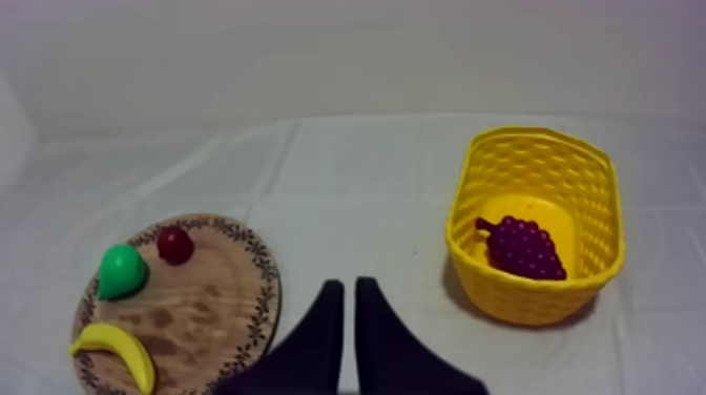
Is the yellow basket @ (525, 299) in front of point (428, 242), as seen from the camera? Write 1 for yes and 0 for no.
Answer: 1
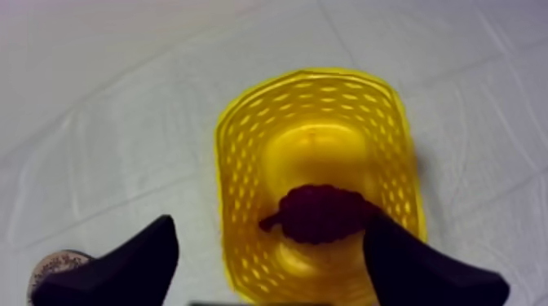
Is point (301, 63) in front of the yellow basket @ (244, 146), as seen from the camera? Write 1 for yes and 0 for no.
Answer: 0
